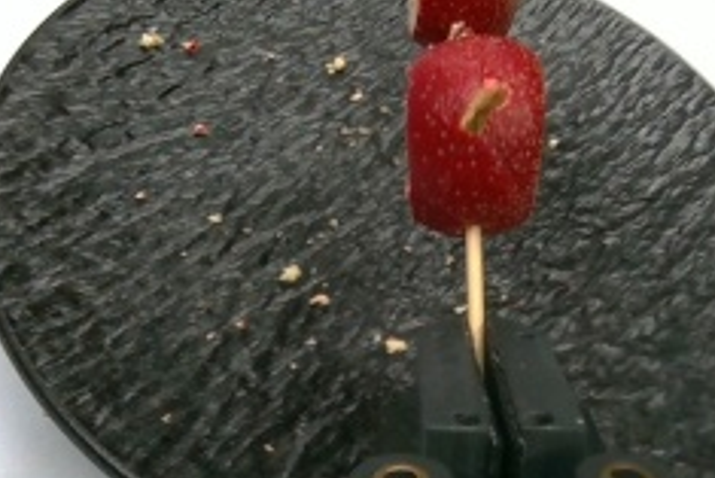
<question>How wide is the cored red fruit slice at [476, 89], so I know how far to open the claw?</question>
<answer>about 0.8in</answer>
